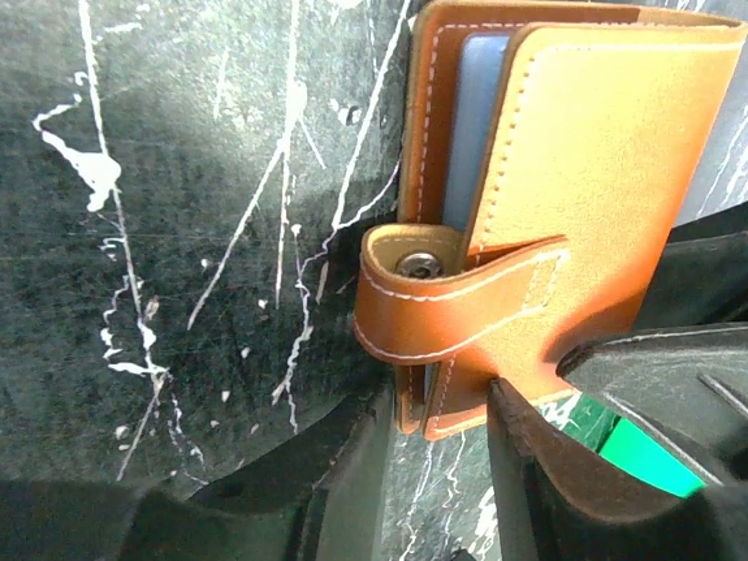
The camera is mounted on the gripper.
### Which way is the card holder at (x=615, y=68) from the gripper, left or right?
With the gripper as reference, the card holder at (x=615, y=68) sits to the right.

